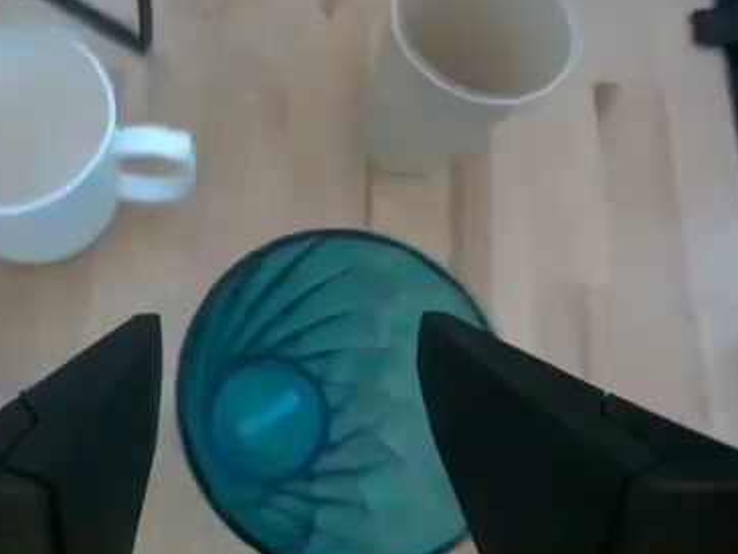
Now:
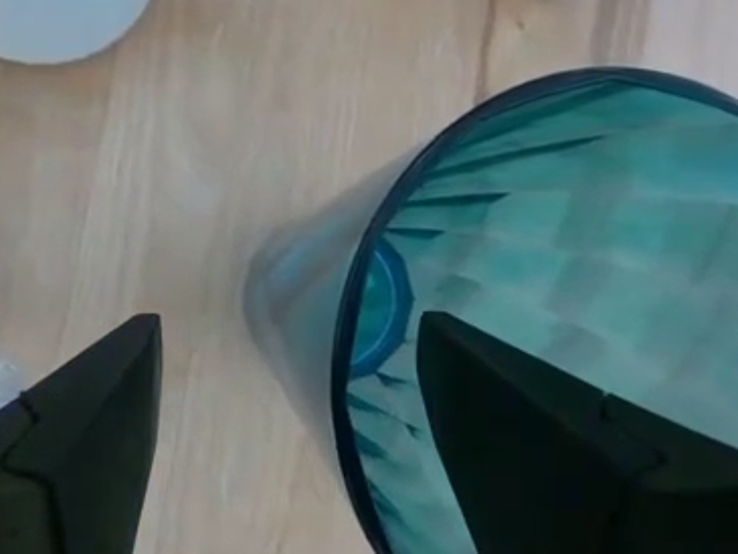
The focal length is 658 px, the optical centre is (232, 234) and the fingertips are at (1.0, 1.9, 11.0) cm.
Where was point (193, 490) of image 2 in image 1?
out of view
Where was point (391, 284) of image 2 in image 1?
[314, 398]
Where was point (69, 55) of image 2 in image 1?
[60, 255]
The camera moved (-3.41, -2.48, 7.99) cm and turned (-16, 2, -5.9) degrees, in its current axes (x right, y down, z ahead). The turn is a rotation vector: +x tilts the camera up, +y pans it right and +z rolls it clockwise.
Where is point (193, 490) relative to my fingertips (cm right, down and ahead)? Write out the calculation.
In image 1: out of view, so can't triangulate
Depth by eye ≈ 23.2 cm
Right of the camera = (x - centre x) * depth / focal length = (193 - 232) * 23.2 / 658 = -1.4 cm
Down from the camera = (y - centre y) * depth / focal length = (490 - 234) * 23.2 / 658 = 9.0 cm
From the fingertips = (right, down, depth) - fingertips = (-1.4, 9.0, 23.2) - (1.0, 1.9, 11.0) = (-2.4, 7.1, 12.2) cm
Between the fingers? no
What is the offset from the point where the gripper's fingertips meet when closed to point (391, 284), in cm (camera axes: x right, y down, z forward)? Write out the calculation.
In image 1: (314, 398)
Lens distortion: small
With the camera's turn undone = (314, 398) rotated by (16, -2, 5.9) degrees = (281, 217)
Disparity in x = 281 - 391 = -110 px
Pixels from centre = 281 - 232 = 49 px
Depth = (focal length * move right - pixels from centre * move ahead) / disparity = (658 * (-3.41) - 49 * 7.99) / (-110) = (-2243.78 - 391.51) / (-110) = -2635.29 / (-110) = 24.0 cm
Right of the camera = (x - centre x) * depth / focal length = (391 - 232) * 24.0 / 658 = 5.8 cm
Down from the camera = (y - centre y) * depth / focal length = (284 - 234) * 24.0 / 658 = 1.8 cm
From the fingertips = (right, down, depth) - fingertips = (5.8, 1.8, 24.0) - (1.0, 1.9, 11.0) = (4.8, -0.1, 13.0) cm
Between the fingers? no
